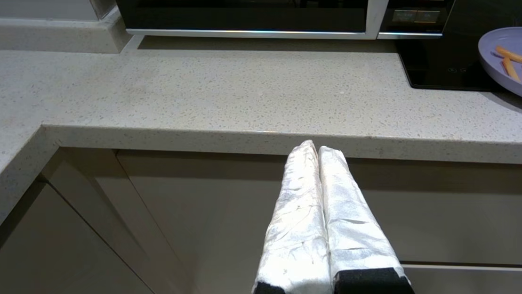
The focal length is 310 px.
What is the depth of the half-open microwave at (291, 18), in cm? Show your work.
Physical size ≈ 48.0 cm
Edges: (123, 18), (447, 18)
Size in pixels = 447 - 123 = 324 px
Depth = focal length · physical size / size in pixels = 310 · 48.0 / 324 = 45.9 cm
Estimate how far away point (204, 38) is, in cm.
51.4
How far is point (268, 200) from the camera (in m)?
0.520
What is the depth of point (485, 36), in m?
0.447
